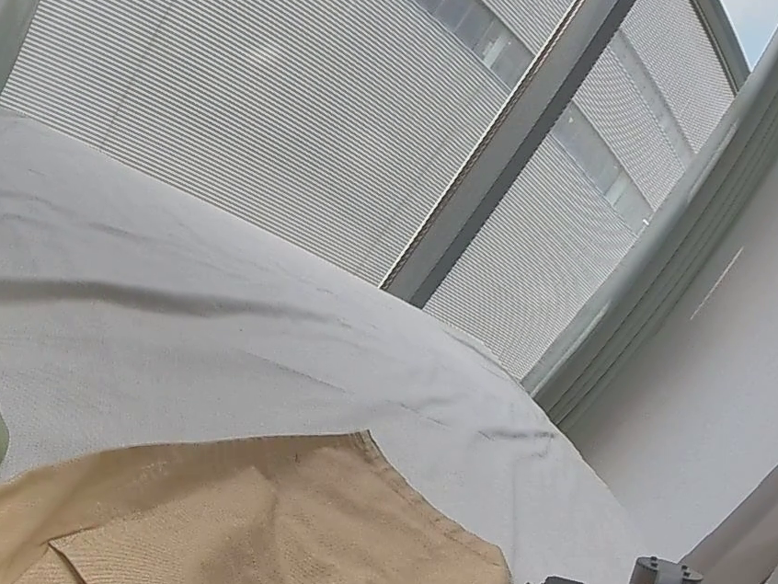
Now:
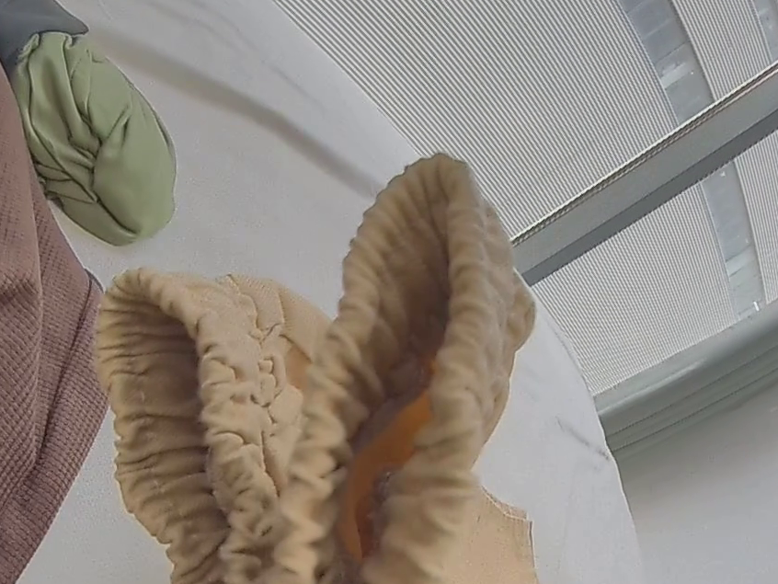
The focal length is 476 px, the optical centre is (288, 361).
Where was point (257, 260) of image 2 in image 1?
[103, 444]
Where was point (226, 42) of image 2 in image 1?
[39, 223]
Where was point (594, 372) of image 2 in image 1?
[521, 348]
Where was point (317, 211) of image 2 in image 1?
[162, 362]
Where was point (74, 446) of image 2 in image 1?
out of view
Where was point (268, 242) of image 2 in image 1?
[111, 420]
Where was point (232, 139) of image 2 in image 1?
[58, 329]
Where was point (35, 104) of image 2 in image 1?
out of view
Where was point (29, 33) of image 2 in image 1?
out of view
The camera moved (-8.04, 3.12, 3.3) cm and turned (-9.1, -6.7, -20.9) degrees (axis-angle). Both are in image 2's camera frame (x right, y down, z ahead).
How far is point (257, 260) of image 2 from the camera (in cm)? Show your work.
Match in image 1: (103, 444)
Lens distortion: too large to triangulate
Estimated depth ≈ 32.7 cm
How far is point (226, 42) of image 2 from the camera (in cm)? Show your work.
Match in image 1: (39, 223)
Lens distortion: too large to triangulate
Estimated depth ≈ 49.6 cm
